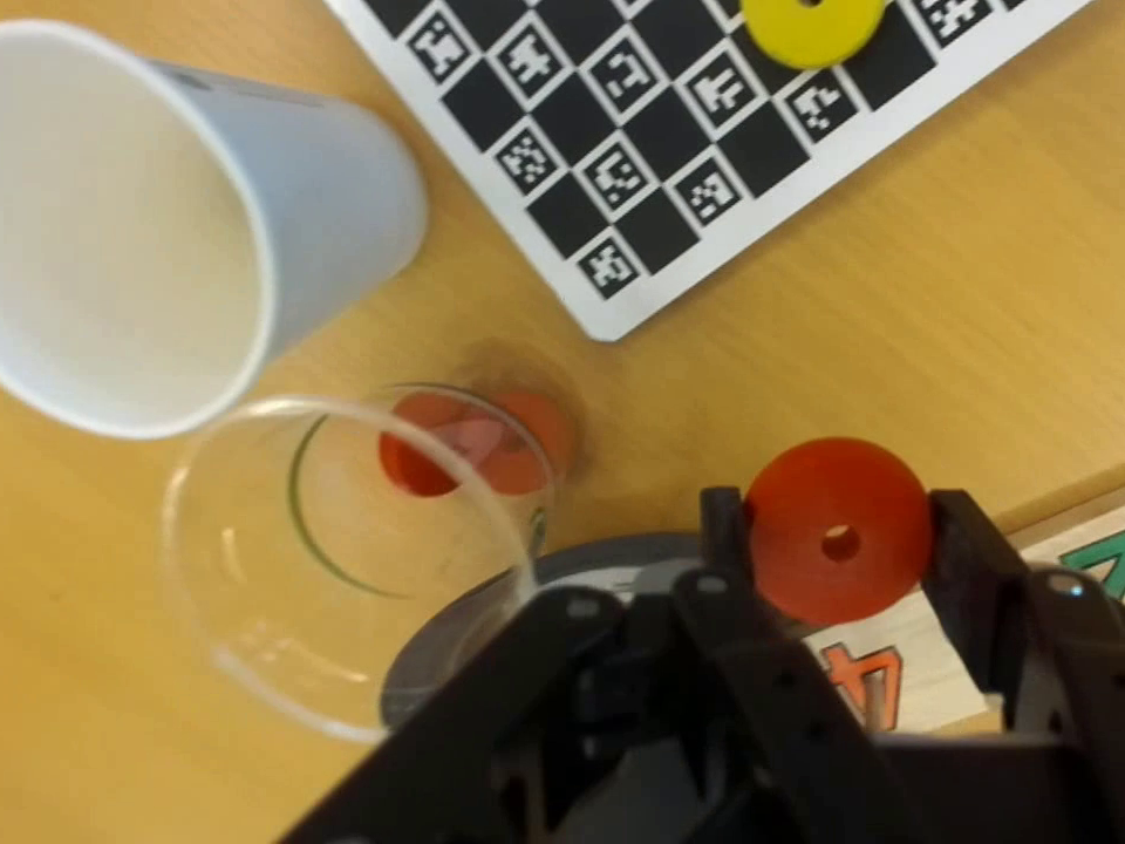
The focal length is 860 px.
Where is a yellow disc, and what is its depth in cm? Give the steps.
Position in the image: (811, 33)
Edges: (751, 34), (872, 34)
Size in pixels = 872 − 751 = 121 px
Actual size ≈ 3.1 cm
Depth = focal length × actual size ÷ size in pixels = 860 × 3.1 ÷ 121 = 22.0 cm
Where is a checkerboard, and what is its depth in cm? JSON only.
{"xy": [639, 142], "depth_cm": 25.1}
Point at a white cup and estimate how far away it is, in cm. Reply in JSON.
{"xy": [176, 206], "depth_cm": 25.6}
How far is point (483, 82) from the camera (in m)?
0.254
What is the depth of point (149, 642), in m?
0.377
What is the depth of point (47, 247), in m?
0.217
